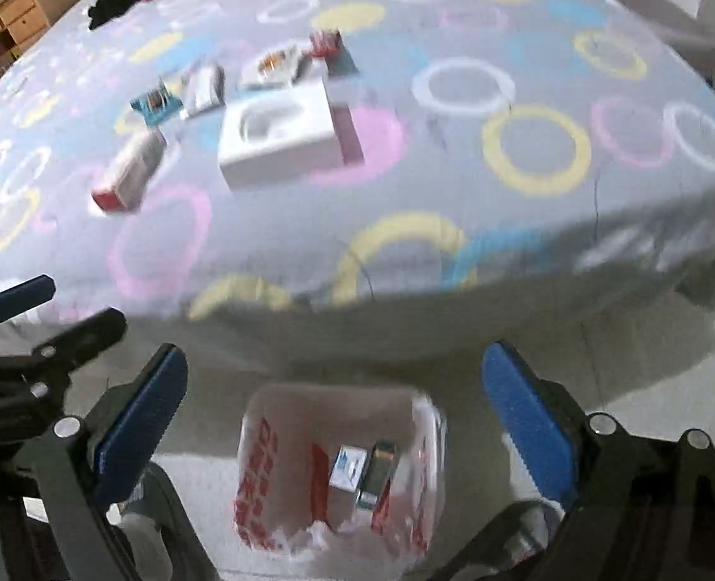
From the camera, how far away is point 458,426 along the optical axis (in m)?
0.61

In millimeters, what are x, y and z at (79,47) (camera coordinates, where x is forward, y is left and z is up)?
(682, 746, 624)

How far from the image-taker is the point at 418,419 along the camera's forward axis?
1.493 ft

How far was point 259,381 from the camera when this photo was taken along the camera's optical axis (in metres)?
0.70

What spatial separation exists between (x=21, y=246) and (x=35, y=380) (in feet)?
1.09

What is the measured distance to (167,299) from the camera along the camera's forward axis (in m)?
0.28

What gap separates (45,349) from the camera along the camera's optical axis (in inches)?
4.94

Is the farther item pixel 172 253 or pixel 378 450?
pixel 378 450

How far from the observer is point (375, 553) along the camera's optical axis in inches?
14.27

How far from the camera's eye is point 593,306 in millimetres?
419

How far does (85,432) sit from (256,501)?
43.4 cm

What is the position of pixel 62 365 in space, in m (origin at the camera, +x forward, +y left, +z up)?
(0.129, 0.124, -0.037)

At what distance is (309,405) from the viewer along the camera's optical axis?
19.75 inches

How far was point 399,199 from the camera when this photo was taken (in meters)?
0.28

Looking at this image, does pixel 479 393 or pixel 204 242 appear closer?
pixel 204 242

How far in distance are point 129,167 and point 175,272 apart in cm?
12.4

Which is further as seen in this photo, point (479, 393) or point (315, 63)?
point (479, 393)

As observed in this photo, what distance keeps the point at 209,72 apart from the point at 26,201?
299mm

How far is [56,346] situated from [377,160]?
0.26 m

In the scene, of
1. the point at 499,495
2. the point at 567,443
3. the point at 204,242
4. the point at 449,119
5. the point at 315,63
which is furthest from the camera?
the point at 499,495

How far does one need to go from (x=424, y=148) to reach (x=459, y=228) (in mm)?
80

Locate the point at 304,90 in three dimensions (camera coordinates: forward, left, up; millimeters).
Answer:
(311, 46, 177)

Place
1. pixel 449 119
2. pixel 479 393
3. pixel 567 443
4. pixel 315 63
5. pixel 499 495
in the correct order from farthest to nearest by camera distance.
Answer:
pixel 479 393
pixel 499 495
pixel 315 63
pixel 449 119
pixel 567 443
